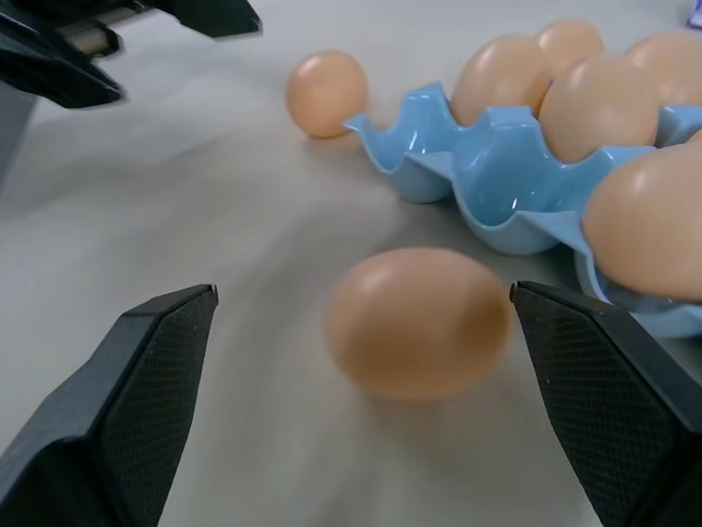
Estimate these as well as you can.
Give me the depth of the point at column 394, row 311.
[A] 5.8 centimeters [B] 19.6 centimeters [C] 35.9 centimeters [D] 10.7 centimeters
D
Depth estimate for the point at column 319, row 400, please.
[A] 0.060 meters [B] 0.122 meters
B
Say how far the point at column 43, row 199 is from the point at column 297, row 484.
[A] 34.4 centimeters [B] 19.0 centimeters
B
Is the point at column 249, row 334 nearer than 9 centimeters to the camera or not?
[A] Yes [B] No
B
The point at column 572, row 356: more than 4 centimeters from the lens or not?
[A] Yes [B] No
A
